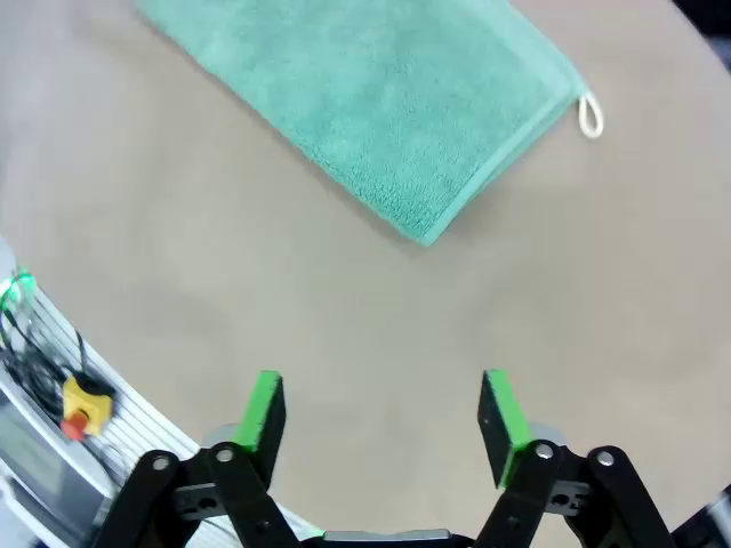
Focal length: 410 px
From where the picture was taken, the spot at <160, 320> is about 14 in away.
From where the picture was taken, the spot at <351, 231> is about 12 in away.
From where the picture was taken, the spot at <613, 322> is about 11 in away.
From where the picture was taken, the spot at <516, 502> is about 3 in away.
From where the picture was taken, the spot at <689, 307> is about 11 in away.
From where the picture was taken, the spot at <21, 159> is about 13 in away.
